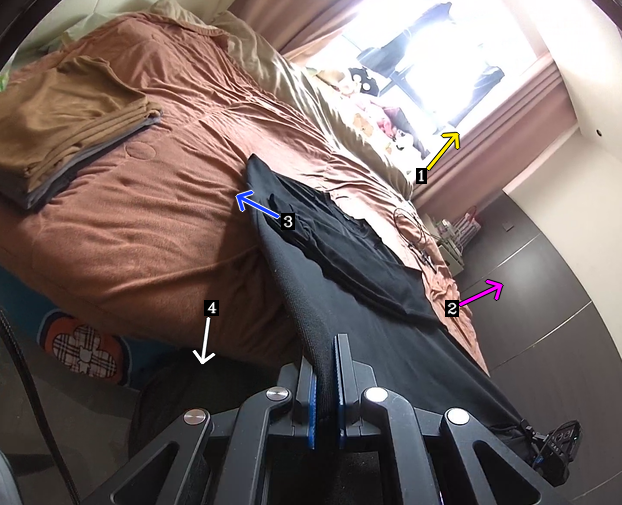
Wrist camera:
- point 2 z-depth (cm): 166.8
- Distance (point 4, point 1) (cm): 223.7
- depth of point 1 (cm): 175.6
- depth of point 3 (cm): 44.9
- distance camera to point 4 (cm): 27.8
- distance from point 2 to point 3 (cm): 202.8
